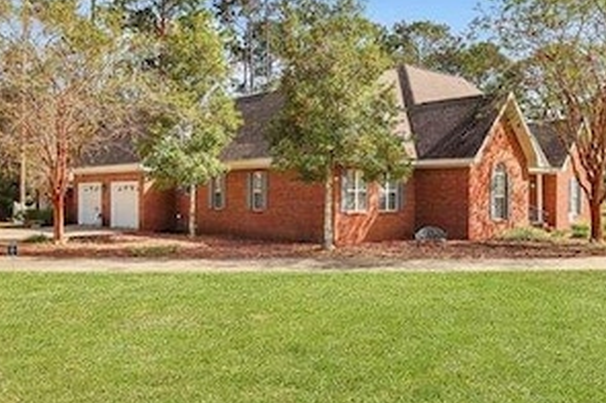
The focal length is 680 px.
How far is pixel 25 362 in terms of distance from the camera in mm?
7599

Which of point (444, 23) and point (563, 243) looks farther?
point (444, 23)

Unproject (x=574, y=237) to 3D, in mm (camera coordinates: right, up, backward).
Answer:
(9294, -1231, -23345)

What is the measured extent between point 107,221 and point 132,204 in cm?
234

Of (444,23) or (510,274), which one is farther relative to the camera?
(444,23)

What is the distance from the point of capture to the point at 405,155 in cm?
1868

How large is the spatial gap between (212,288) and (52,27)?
457 inches

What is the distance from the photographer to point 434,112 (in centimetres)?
2424

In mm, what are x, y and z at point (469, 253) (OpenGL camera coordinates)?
(4378, -1378, -17901)

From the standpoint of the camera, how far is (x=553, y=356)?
788 centimetres

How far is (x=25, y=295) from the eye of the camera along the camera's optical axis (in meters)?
11.0

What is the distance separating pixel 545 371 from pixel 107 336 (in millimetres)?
5256

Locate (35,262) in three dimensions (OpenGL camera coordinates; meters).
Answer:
(-6.43, -1.46, -16.25)

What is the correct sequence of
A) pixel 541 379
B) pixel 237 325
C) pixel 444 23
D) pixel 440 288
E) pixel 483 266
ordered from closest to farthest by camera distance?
1. pixel 541 379
2. pixel 237 325
3. pixel 440 288
4. pixel 483 266
5. pixel 444 23

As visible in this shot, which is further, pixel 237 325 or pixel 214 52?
pixel 214 52

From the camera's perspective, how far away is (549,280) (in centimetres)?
1292

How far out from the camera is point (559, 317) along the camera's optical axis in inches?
381

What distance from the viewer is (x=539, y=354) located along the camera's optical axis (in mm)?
7952

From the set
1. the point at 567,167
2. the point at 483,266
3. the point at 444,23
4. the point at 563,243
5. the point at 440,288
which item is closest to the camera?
the point at 440,288

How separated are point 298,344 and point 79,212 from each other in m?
25.5

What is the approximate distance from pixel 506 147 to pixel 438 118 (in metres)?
2.50

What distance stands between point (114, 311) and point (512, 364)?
554cm

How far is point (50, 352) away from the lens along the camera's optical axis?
7.95 meters
